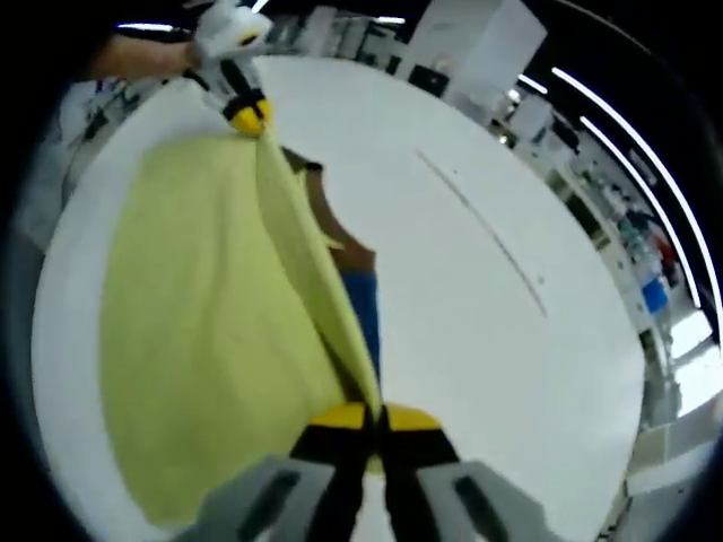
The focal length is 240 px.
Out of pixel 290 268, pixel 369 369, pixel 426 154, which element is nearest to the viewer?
pixel 369 369

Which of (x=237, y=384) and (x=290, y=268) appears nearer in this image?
(x=237, y=384)

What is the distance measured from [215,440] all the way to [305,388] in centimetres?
6.0

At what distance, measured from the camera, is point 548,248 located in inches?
12.38

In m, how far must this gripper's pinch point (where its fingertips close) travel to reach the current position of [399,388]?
0.012

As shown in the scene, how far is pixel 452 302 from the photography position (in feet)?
0.606

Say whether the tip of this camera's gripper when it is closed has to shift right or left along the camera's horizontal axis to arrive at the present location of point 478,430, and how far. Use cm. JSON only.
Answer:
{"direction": "right", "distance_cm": 6.5}

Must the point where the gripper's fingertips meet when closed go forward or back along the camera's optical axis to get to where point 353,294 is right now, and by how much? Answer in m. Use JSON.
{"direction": "forward", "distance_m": 0.024}

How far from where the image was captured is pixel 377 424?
105 millimetres

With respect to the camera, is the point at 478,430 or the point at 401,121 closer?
the point at 478,430

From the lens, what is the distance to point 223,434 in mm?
89

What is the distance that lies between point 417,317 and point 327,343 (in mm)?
70

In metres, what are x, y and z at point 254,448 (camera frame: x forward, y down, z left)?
(0.089, 0.077, 0.058)

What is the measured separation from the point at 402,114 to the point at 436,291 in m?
0.481

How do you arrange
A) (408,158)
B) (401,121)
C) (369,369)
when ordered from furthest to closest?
(401,121), (408,158), (369,369)

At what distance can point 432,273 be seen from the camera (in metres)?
0.193

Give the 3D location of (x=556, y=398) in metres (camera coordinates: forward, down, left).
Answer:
(0.170, 0.106, -0.189)

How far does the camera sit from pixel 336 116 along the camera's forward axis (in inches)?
12.58

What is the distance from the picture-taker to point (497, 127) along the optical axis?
2186 mm

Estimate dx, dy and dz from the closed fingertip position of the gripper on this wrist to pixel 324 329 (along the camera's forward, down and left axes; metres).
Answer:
(0.001, -0.036, 0.037)

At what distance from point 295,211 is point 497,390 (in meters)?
0.200

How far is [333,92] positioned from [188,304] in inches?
23.12

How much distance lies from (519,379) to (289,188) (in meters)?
0.245

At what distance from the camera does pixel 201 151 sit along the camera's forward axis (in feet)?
0.599

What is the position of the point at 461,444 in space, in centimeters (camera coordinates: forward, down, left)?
(12.8, 10.1, -6.1)

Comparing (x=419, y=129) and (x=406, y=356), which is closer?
(x=406, y=356)

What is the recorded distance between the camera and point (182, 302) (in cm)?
11.3
